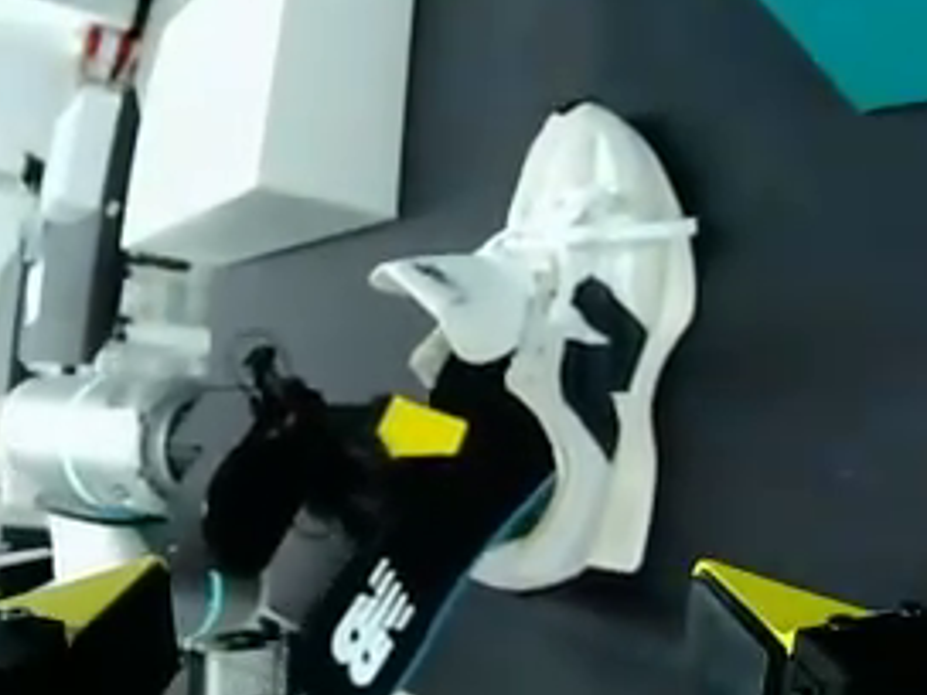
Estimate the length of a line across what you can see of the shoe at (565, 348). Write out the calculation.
True size ~ 22.8 cm
Edge pixels: (514, 200), (640, 560)
Size in pixels = sqrt((640 - 514)**2 + (560 - 200)**2) = 381 px
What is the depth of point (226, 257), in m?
0.843
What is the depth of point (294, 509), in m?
0.412
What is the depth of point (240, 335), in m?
0.852
